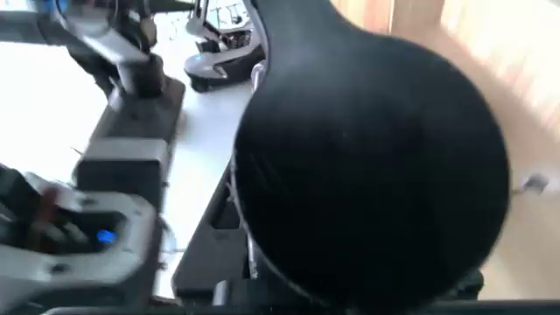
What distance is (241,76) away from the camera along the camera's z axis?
202.3 centimetres

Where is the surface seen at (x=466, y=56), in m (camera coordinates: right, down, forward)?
(0.473, -0.252, 0.718)

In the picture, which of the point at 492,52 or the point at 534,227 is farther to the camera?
the point at 492,52

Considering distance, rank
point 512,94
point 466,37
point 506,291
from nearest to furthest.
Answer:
point 506,291 < point 512,94 < point 466,37

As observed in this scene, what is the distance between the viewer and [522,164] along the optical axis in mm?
502

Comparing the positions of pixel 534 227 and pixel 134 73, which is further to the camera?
pixel 134 73

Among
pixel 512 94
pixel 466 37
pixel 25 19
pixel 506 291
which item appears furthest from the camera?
pixel 466 37

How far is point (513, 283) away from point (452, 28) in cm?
65.8

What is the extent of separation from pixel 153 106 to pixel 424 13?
2.491 ft

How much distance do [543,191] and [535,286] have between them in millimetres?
172

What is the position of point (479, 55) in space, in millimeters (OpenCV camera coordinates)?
(473, -238, 674)

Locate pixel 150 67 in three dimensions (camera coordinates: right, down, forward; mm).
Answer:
(-249, -170, 548)

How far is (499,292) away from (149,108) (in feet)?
2.103

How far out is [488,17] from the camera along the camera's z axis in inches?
24.61

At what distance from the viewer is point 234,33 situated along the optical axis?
2189 mm

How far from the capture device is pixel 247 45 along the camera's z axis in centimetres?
204.2

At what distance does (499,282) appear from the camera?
383 millimetres

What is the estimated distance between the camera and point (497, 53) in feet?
2.011

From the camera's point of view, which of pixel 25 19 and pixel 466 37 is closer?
pixel 25 19

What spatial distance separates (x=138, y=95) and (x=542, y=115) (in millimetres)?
768

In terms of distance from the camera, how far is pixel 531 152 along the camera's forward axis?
517 millimetres

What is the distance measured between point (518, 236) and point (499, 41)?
42.3cm

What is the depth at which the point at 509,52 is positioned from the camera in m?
0.581
